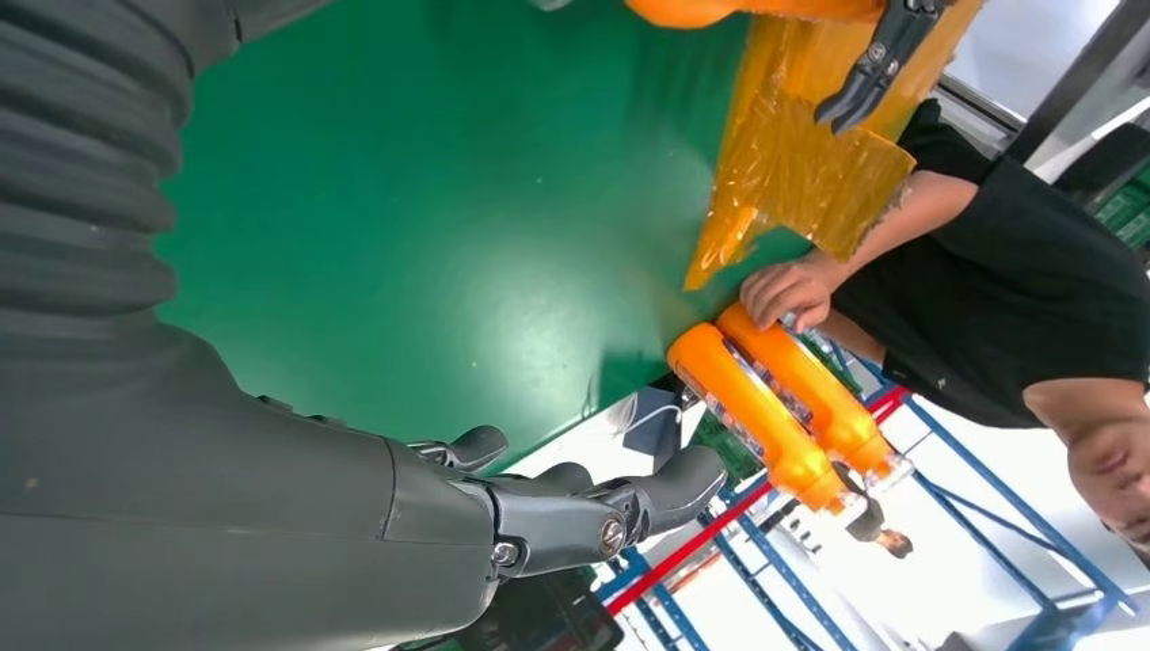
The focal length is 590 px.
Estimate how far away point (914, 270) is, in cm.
77.6
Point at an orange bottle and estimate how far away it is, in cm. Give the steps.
Location: (836, 403)
Endpoints: (731, 306), (887, 476)
Apparent span = sqrt((887 - 731)**2 + (476 - 306)**2) = 231 px
Actual span ~ 22.3 cm
Distance = focal length * actual span / apparent span = 590 * 22.3 / 231 = 57.0 cm
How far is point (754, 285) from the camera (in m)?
0.605
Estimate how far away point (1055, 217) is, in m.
0.645
